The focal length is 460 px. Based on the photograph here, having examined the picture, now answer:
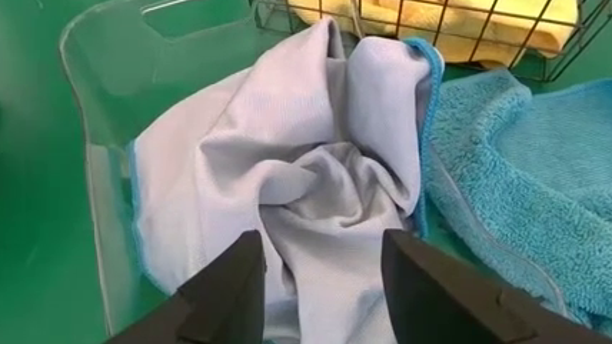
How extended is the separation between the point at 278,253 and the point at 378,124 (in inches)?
3.25

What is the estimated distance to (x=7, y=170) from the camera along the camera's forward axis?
1.096 feet

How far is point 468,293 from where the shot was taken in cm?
7.4

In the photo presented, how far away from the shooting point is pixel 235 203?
213 millimetres

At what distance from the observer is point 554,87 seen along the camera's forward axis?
364mm

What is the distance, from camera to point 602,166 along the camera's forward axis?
31.7 cm

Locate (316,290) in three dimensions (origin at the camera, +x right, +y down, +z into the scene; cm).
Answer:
(0.5, 5.6, 21.9)

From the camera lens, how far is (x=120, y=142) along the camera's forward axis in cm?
34.1

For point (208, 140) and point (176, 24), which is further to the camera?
point (176, 24)

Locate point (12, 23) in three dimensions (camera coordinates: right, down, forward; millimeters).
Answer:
(-278, -141, 423)

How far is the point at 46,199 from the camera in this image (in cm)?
32.1

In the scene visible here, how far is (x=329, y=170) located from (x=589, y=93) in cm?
22.7

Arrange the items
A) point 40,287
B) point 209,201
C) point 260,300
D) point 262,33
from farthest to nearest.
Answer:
point 262,33 > point 40,287 > point 209,201 > point 260,300

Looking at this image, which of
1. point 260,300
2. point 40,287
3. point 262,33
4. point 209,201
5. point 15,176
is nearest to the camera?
point 260,300

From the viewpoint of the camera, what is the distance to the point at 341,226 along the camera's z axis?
23.1 centimetres

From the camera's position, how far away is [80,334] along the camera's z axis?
10.66 inches

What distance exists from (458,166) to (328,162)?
0.094 m

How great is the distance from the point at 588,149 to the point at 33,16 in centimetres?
47.9

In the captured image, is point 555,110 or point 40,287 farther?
point 555,110

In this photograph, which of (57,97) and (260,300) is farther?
(57,97)

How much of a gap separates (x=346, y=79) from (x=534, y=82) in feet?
0.606

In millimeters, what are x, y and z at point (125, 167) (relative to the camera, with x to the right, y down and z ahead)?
(-131, -3, 329)

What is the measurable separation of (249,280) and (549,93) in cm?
34.0
